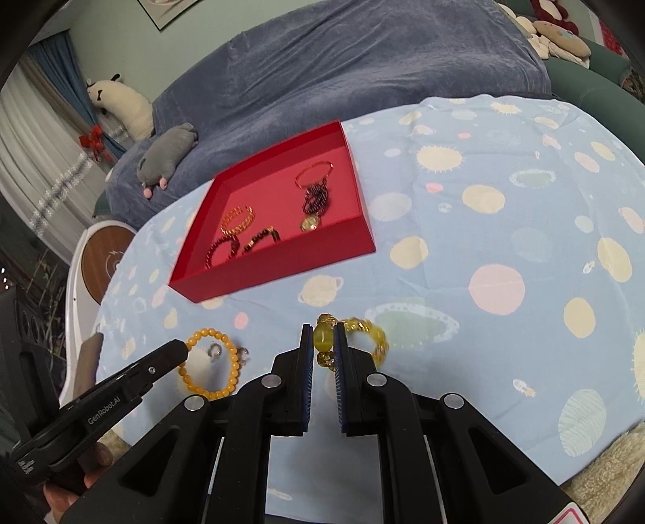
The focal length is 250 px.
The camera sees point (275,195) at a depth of 363 millimetres.
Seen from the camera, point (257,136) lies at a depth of 849 millimetres.
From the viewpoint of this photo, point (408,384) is 153 millimetres away.
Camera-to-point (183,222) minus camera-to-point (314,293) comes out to 250 millimetres.
